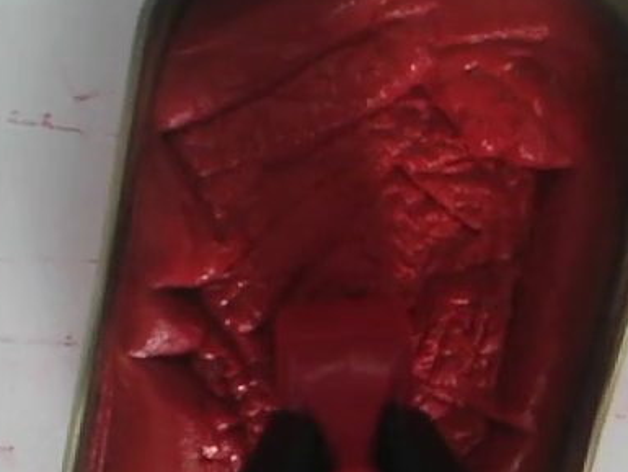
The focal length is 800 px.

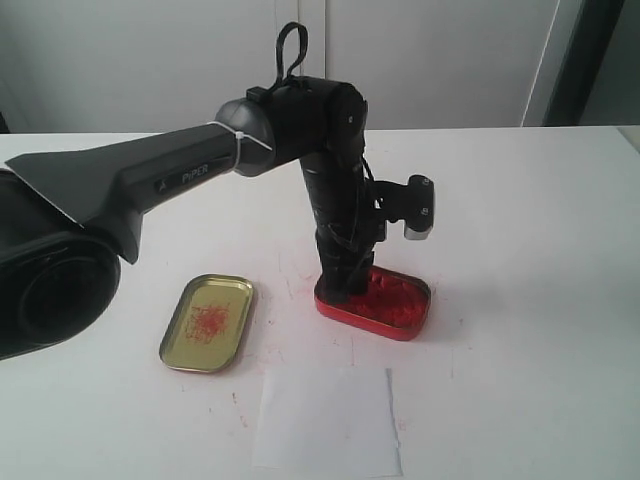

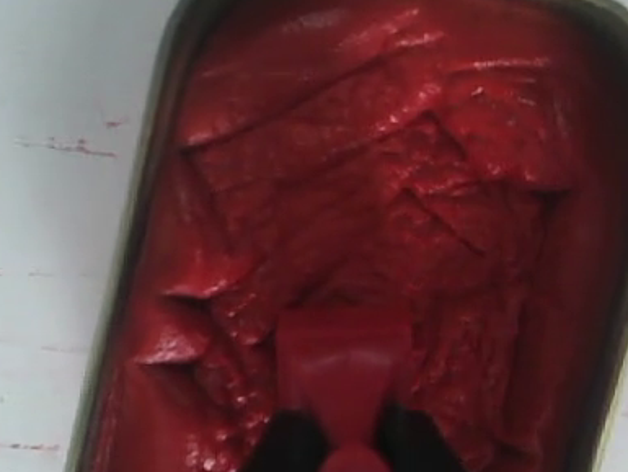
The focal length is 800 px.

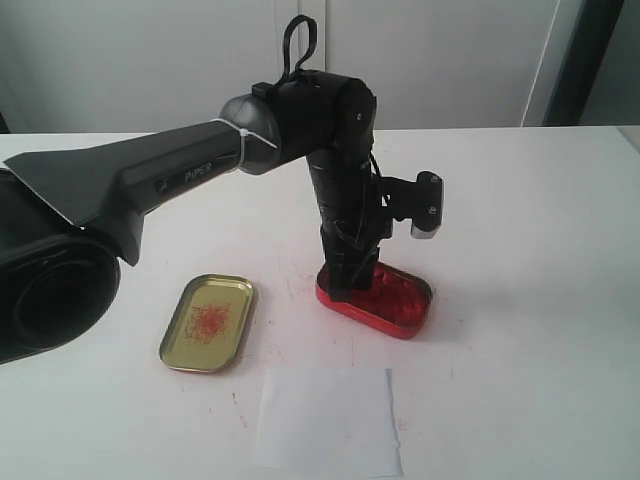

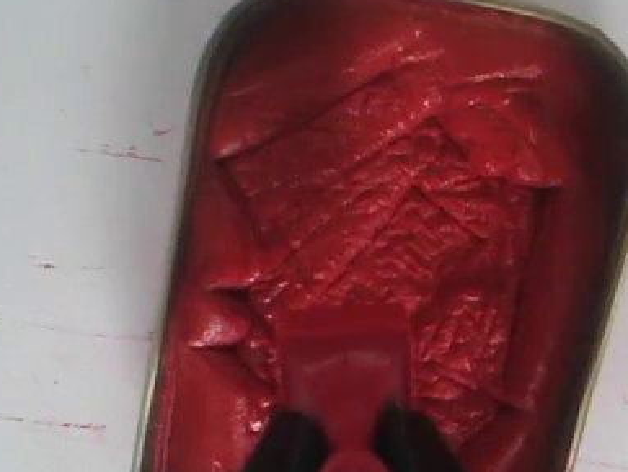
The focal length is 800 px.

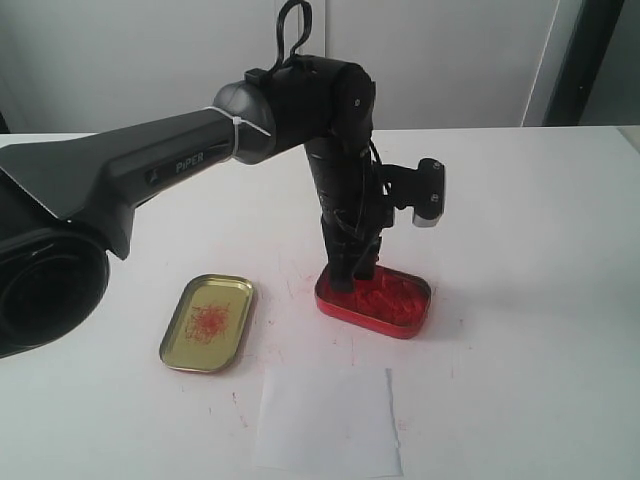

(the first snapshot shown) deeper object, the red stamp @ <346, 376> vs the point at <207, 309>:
The point at <207, 309>.
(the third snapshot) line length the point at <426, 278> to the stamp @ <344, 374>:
0.043 meters.
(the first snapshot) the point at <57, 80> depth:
0.150 meters.
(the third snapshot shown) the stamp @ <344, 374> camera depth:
0.115 meters.
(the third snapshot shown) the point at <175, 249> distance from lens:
0.152 meters.
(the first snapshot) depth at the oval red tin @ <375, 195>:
0.143 meters.
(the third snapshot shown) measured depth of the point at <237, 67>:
0.149 meters.
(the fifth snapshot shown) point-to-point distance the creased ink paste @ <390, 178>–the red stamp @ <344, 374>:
0.059 meters.
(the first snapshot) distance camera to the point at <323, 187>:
0.142 meters.
